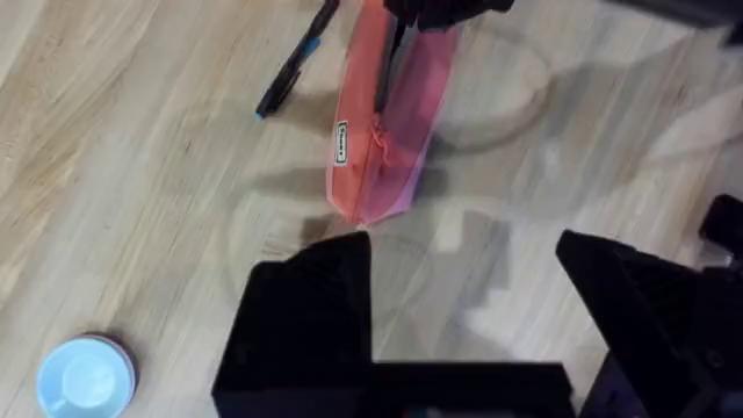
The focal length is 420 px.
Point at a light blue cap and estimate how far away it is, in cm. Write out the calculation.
Pixel: (80, 377)
Edge pixels: (37, 376), (136, 376)
Size in the image = 136 - 37 = 99 px
True size: about 8.2 cm
Distance from the camera = focal length * true size / size in the image = 420 * 8.2 / 99 = 34.8 cm
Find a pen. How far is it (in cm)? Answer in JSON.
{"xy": [288, 76], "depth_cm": 38.3}
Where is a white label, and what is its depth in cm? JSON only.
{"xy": [343, 144], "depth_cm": 34.0}
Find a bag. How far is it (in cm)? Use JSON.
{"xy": [383, 128], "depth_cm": 30.5}
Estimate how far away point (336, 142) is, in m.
0.356
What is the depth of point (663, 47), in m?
0.403
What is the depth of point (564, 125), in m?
0.399
